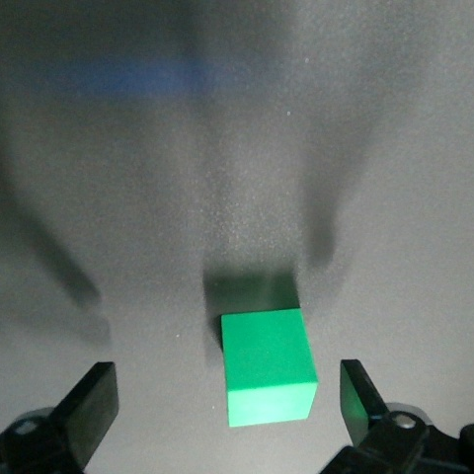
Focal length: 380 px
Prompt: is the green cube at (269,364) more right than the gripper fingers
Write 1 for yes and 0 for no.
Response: 1

